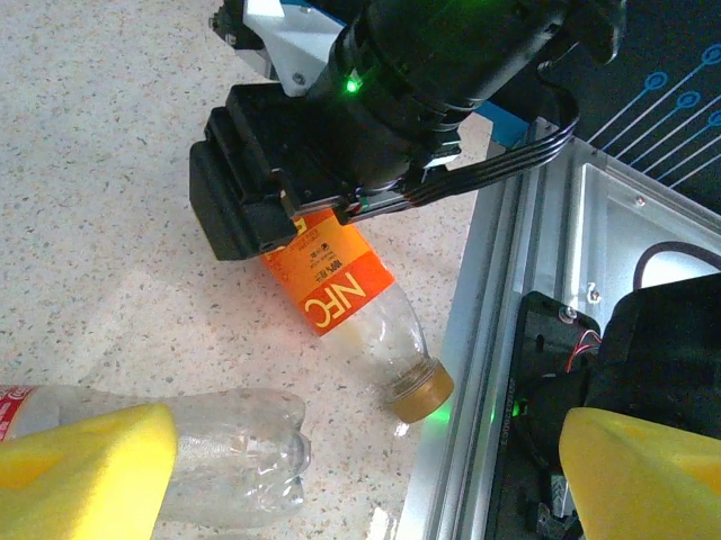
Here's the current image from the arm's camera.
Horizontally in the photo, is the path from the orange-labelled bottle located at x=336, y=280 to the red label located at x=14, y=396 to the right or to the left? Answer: left
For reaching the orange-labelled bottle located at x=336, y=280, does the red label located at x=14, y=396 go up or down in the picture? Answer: up
